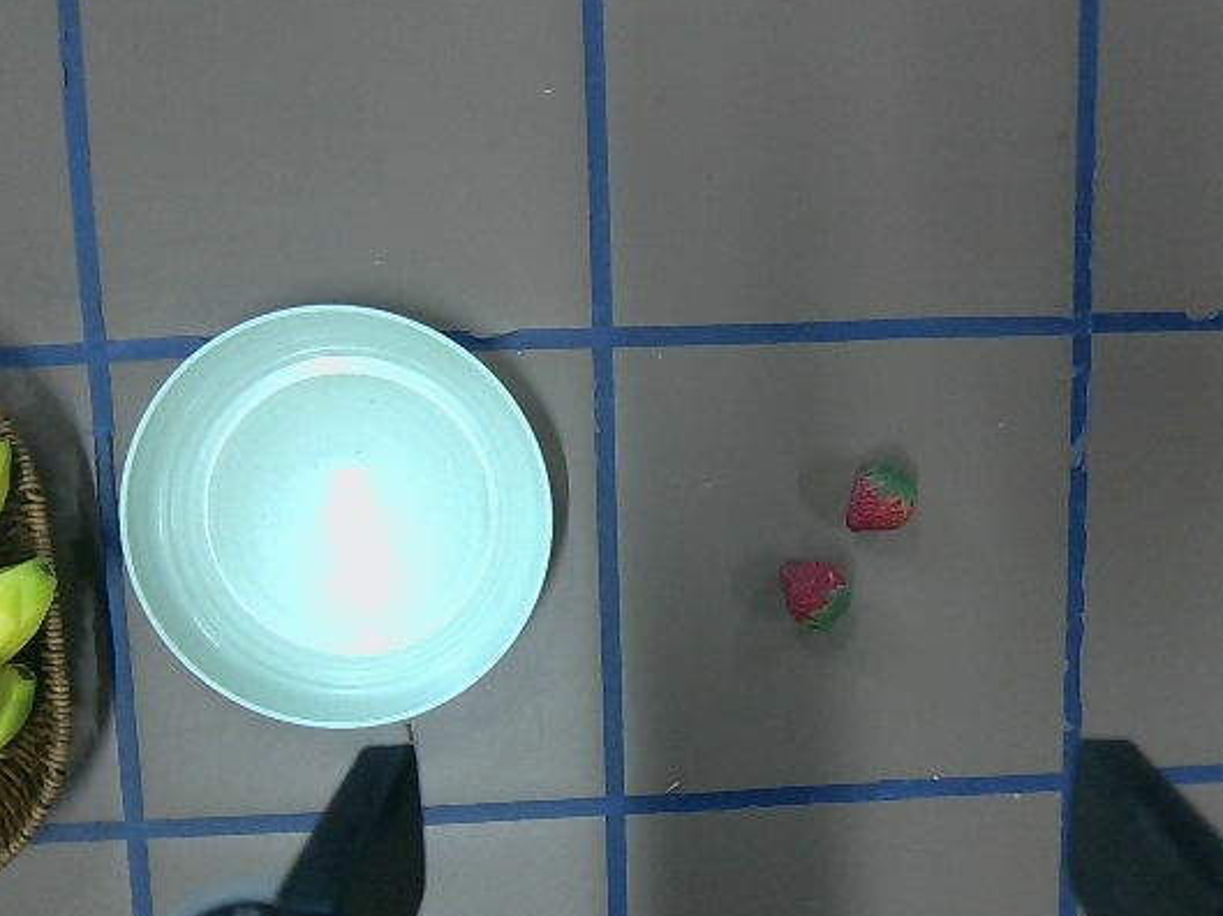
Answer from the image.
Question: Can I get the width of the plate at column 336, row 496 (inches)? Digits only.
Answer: 7.7

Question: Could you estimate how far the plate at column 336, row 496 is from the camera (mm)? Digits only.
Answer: 515

